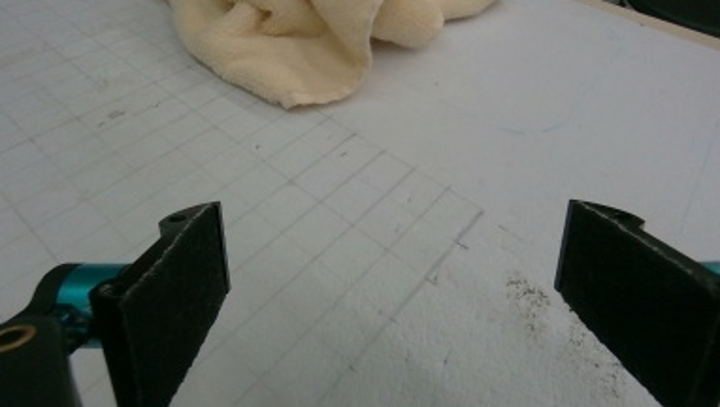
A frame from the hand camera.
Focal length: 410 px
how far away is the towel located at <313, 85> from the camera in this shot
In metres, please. About 0.234 m.
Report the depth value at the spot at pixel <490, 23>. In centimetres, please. About 31.6 cm from the camera.
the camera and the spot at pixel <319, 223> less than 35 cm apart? Yes.
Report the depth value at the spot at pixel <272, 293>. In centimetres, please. I'd say 15.7 cm.
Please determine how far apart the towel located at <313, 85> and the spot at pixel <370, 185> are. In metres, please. Around 0.076 m.
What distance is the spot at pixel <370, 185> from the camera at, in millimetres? That's 198 mm.
